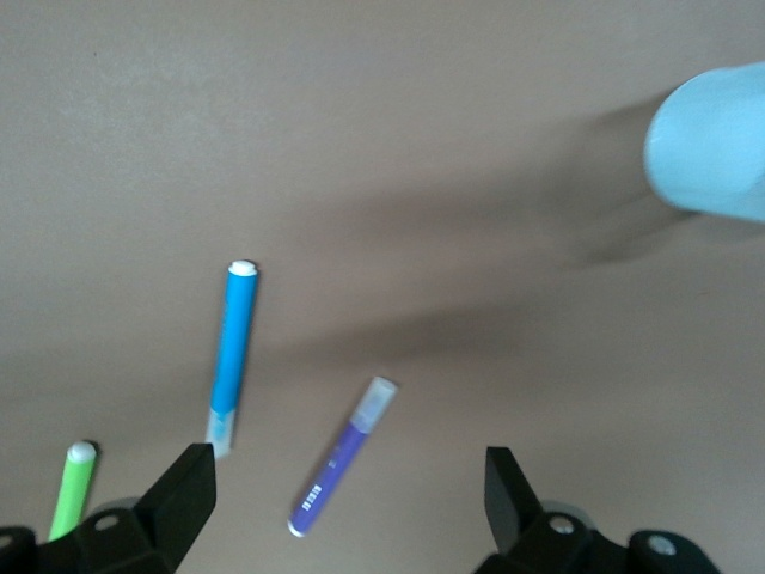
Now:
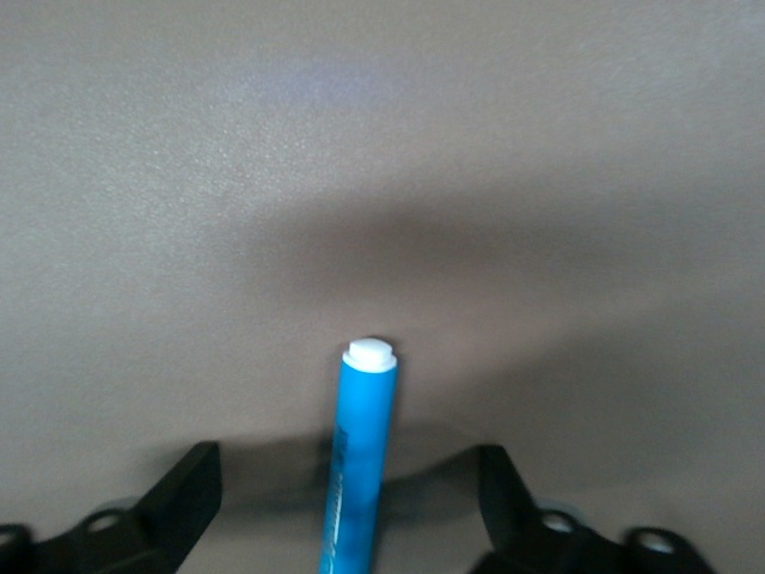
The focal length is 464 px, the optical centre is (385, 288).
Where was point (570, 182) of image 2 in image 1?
[346, 192]
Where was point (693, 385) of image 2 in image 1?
[408, 297]
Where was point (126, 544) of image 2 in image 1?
on the gripper
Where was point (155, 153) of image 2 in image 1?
[138, 160]
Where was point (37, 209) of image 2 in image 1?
[75, 182]
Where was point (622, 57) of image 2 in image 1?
[372, 135]
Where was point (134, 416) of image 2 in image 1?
[121, 292]
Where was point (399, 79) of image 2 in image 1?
[263, 135]
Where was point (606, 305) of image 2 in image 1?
[364, 254]
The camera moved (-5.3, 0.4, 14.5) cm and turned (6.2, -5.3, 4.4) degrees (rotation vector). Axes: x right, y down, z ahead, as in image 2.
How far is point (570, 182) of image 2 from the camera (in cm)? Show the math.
In image 1: (346, 192)
Lens distortion: small
Without the rotation = (346, 192) rotated by (-6.2, 5.3, -4.4) degrees = (384, 245)
Disparity in x = 384 - 570 = -186 px
Pixels from centre = 384 - 385 = -1 px
Depth = (focal length · move right - pixels from centre · move ahead) / disparity = (464 · (-5.3) - (-1) · 14.5) / (-186) = (-2459.2 - (-14.5)) / (-186) = -2444.7 / (-186) = 13.1 cm
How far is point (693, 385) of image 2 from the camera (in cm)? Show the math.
In image 1: (408, 297)
Lens distortion: small
Without the rotation = (408, 297) rotated by (-6.2, 5.3, -4.4) degrees = (454, 344)
Disparity in x = 454 - 693 = -239 px
Pixels from centre = 454 - 385 = 69 px
Depth = (focal length · move right - pixels from centre · move ahead) / disparity = (464 · (-5.3) - 69 · 14.5) / (-239) = (-2459.2 - 1000.5) / (-239) = -3459.7 / (-239) = 14.5 cm
